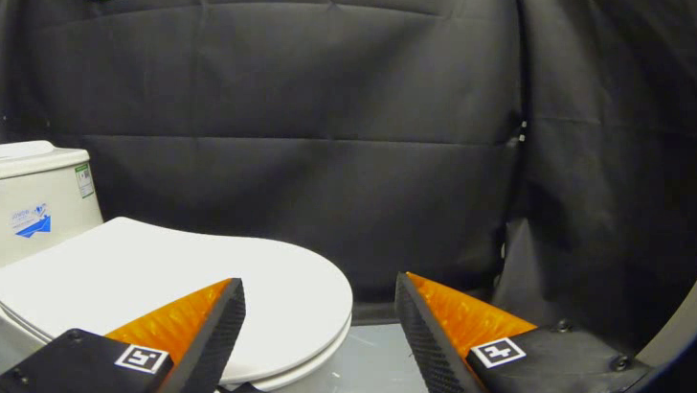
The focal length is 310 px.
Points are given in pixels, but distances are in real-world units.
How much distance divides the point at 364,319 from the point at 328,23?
903mm

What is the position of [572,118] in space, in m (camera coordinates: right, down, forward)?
(0.591, -0.202, 0.644)

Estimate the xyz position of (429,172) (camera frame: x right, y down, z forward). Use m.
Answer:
(0.209, -0.068, 0.791)

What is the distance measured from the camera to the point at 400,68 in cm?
70.4

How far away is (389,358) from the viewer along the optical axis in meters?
0.665

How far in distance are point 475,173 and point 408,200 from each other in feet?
0.695

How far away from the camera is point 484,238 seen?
0.894 meters

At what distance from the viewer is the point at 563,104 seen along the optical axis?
0.658 m

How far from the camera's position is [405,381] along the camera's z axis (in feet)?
1.911

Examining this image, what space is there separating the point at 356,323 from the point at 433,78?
77.8 centimetres

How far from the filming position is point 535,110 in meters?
0.743

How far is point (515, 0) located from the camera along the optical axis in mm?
682

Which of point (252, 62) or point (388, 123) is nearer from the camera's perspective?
point (252, 62)

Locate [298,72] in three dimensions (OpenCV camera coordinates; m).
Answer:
(-0.114, -0.328, 0.669)

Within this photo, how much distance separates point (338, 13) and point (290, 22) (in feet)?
0.400

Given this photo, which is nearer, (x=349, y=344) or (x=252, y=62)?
(x=252, y=62)

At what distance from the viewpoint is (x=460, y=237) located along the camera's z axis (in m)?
0.872

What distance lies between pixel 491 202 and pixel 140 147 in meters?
0.968

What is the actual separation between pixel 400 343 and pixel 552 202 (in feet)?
1.901

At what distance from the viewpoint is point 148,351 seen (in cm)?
7.4

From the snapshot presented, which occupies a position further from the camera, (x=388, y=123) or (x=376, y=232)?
(x=376, y=232)
